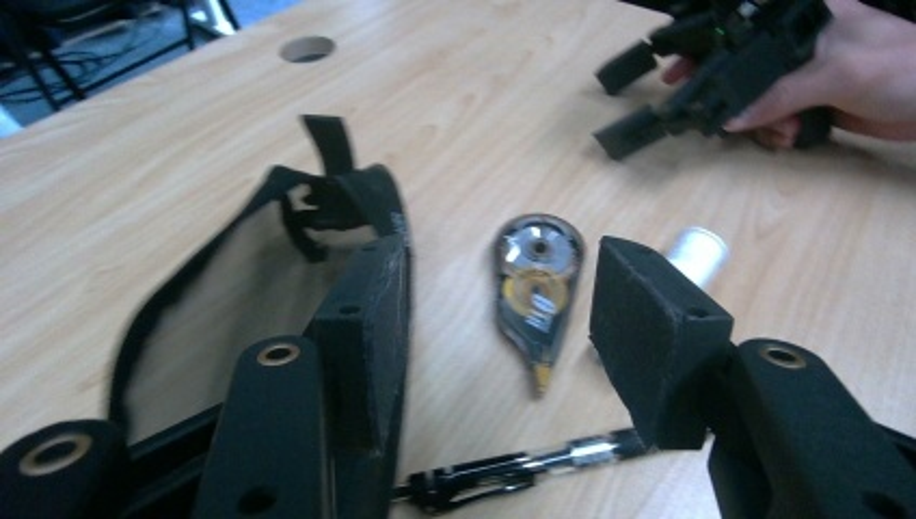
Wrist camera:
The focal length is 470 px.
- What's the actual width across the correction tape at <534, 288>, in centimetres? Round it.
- 3 centimetres
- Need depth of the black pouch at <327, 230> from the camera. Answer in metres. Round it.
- 0.25 metres
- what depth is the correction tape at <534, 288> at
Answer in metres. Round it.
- 0.23 metres
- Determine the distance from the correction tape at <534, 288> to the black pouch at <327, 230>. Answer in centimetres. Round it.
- 11 centimetres
